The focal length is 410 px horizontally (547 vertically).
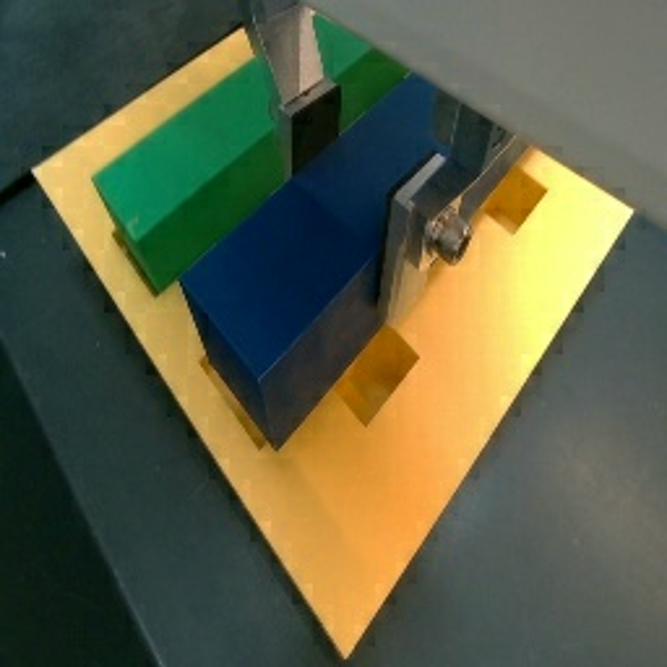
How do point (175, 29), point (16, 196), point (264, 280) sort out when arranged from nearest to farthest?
point (264, 280) < point (16, 196) < point (175, 29)

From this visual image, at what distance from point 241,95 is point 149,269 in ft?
0.25

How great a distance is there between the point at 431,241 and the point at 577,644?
0.16m

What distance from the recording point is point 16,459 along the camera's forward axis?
0.597ft

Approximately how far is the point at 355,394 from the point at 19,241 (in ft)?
0.77

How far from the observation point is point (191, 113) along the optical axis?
0.612 ft

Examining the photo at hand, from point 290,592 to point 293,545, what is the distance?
53 mm

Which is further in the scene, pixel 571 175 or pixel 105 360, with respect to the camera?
pixel 105 360

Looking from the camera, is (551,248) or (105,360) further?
(105,360)

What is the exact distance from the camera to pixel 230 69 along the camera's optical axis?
243mm

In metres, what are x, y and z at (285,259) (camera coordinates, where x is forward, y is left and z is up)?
(0.118, 0.012, 0.017)

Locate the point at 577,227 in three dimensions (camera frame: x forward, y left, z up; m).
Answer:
(0.194, -0.121, 0.039)

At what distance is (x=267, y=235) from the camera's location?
0.12 metres

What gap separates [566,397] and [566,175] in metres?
0.09

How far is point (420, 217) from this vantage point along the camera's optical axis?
0.339ft

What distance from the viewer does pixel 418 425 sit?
15.7cm

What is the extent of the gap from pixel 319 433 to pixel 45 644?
106 millimetres

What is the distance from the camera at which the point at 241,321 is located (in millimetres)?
109

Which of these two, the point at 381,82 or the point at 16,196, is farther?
the point at 16,196

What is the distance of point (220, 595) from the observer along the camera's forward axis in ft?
0.60

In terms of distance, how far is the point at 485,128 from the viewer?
93mm

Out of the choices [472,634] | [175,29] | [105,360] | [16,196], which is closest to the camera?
[472,634]

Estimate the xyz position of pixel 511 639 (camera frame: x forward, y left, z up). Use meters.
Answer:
(0.175, -0.081, -0.099)
